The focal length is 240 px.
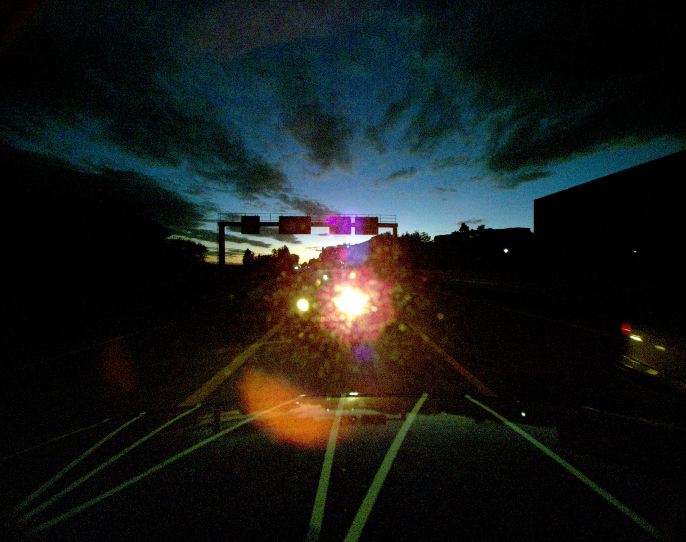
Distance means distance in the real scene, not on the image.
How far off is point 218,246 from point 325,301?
28395 mm

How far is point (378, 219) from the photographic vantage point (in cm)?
3073

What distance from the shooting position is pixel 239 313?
935cm

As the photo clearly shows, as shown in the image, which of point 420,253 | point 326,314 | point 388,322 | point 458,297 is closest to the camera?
point 326,314

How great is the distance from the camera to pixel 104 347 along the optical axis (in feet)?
18.5

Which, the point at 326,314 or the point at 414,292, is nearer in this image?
the point at 326,314

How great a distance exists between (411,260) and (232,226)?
4112 centimetres

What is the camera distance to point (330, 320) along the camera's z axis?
540 cm

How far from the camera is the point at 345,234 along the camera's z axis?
101 feet

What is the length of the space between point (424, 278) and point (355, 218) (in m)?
15.7

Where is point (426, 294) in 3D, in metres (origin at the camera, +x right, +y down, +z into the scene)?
(4.54, 1.14, 13.27)

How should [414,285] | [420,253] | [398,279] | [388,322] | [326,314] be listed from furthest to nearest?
[420,253], [398,279], [414,285], [388,322], [326,314]

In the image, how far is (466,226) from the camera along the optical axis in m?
61.1

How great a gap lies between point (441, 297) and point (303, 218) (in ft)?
73.8

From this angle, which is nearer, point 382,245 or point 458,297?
point 458,297

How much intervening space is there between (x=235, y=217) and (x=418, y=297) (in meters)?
25.2

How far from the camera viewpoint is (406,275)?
71.1ft

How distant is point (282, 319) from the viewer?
322 inches

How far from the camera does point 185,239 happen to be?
26.1 metres

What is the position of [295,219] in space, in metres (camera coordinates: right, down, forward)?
(-6.06, -6.71, 29.93)

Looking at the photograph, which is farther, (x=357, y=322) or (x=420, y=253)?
(x=420, y=253)

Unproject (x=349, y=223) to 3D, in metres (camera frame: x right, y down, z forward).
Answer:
(0.68, -6.17, 29.82)

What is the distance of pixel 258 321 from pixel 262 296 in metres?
7.58
